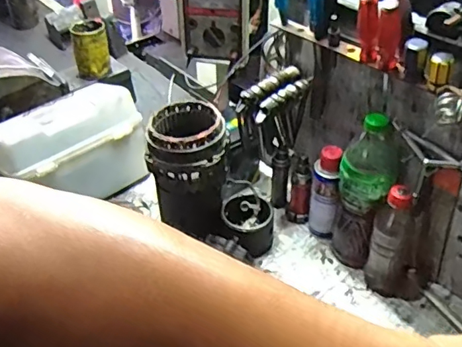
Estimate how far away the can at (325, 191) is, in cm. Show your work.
Edge pixels: (329, 145), (320, 237)
Actual size ≈ 15.4 cm
Size in the image = sqrt((329 - 320)^2 + (237 - 145)^2) = 92 px
Focal length ≈ 510 px
Depth = focal length * actual size / size in the image = 510 * 15.4 / 92 = 85.4 cm
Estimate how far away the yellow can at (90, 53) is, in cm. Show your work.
Edge pixels: (85, 20), (96, 80)
Actual size ≈ 13.7 cm
Size in the image = sqrt((96 - 85)^2 + (80 - 20)^2) = 61 px
Depth = focal length * actual size / size in the image = 510 * 13.7 / 61 = 114.5 cm
